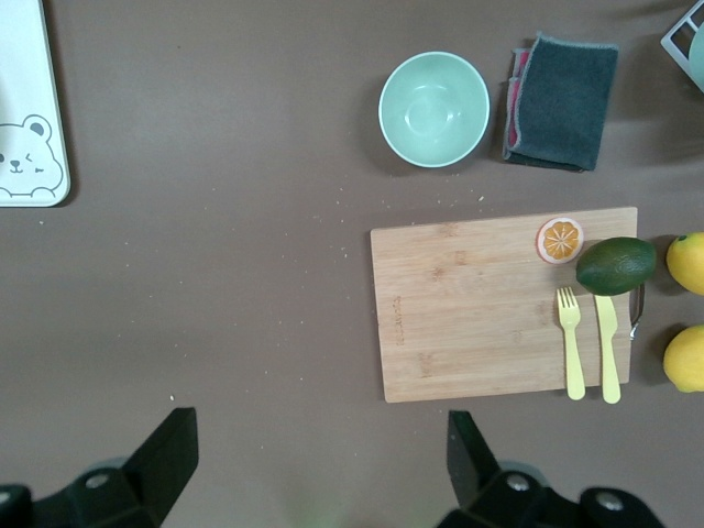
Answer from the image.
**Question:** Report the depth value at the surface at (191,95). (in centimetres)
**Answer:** 51 centimetres, roughly.

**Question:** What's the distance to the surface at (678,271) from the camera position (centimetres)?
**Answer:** The depth is 51 centimetres.

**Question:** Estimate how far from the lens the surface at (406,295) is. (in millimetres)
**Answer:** The surface at (406,295) sits about 545 millimetres away.

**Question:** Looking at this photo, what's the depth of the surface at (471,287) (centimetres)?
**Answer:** Somewhere near 54 centimetres.

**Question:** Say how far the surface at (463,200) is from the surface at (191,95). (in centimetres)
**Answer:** About 36 centimetres, straight-line.

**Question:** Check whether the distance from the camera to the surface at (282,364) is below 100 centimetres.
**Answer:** yes

